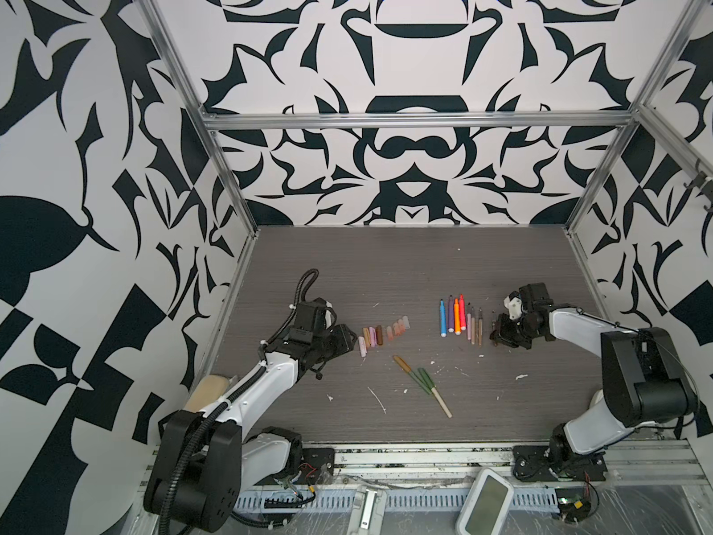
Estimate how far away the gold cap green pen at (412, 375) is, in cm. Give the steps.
Edge pixels: (393, 356), (431, 394)
True size: about 13.5 cm
Size in pixels = sqrt((431 - 393)^2 + (394 - 356)^2) = 54 px
Focal length: about 340 px
Distance = focal length * true size / size in pixels = 340 * 13.5 / 54 = 85.0 cm
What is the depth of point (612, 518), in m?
0.69
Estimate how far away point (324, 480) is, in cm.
72.7
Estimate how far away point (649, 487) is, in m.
0.74
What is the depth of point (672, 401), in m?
0.46
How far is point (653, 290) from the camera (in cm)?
88.4
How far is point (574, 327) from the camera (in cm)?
62.2
